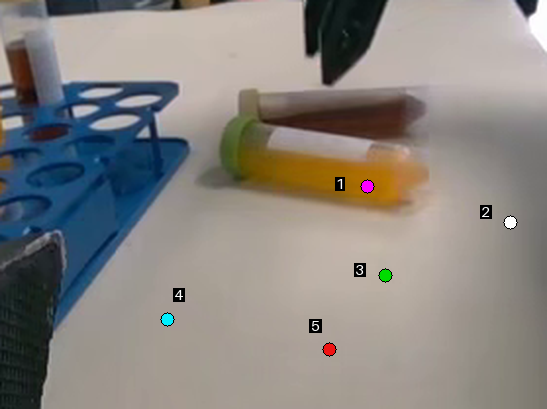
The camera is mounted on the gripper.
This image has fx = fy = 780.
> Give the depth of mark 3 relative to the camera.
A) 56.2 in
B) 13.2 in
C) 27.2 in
B
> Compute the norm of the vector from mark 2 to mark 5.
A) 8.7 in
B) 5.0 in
B
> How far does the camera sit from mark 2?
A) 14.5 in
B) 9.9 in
A
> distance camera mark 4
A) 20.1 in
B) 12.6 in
B
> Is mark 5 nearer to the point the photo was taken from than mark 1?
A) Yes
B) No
A
